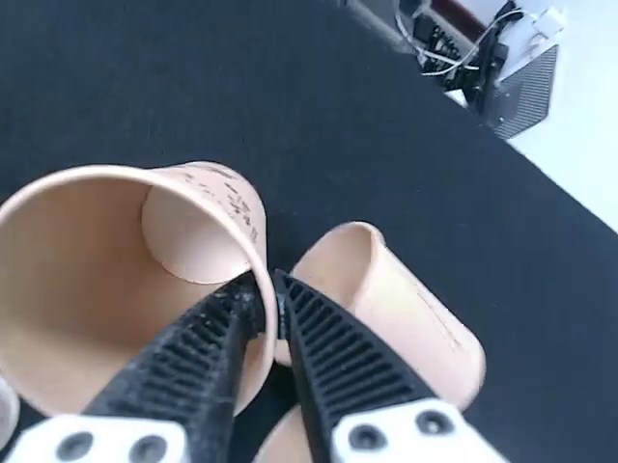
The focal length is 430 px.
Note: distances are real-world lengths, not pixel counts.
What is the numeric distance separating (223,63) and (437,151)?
6.21 inches

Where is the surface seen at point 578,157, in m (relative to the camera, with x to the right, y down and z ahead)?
(0.475, -0.136, 0.799)

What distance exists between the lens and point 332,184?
0.267 m

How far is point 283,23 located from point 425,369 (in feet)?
0.765

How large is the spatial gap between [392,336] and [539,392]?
16.4 centimetres

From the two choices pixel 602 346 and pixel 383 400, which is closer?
pixel 383 400

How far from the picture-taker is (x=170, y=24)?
25.5cm

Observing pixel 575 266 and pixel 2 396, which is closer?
pixel 2 396

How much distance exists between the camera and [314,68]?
0.947 ft

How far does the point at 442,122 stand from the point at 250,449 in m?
0.252

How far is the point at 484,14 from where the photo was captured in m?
1.280

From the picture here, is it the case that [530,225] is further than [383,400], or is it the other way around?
[530,225]

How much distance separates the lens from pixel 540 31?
110.2cm

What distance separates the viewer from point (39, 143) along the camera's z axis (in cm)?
20.8

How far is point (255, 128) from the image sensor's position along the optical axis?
0.844 ft

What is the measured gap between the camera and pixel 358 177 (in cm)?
27.7

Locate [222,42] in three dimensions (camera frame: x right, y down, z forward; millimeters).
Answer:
(-59, -115, 266)

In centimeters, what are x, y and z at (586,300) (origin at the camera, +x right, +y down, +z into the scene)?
(20.0, 5.1, 32.6)

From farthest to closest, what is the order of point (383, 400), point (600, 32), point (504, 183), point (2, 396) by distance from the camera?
point (600, 32) → point (504, 183) → point (2, 396) → point (383, 400)

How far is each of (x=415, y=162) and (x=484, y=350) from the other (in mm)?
131

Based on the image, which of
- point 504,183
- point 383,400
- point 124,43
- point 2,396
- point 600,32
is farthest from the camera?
point 600,32

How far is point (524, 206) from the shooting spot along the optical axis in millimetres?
332

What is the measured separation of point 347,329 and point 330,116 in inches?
7.92
